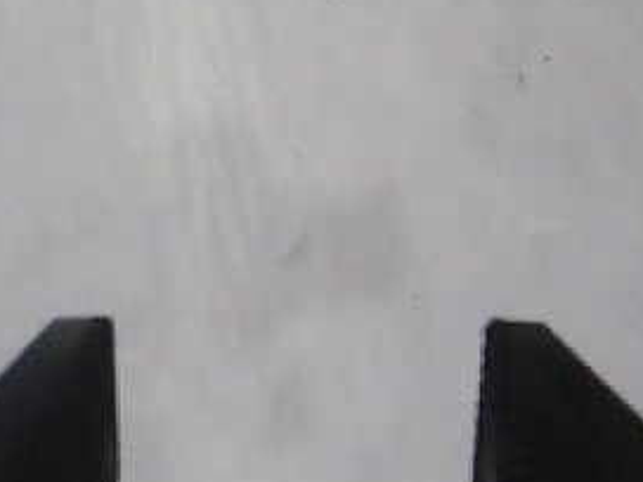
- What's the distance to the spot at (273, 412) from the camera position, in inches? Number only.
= 13
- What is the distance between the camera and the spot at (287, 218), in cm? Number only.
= 34
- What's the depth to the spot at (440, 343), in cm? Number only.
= 35
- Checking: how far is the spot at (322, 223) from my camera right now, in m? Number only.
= 0.34
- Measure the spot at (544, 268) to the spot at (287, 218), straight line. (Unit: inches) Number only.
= 3
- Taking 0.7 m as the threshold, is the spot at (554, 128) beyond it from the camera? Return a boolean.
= False
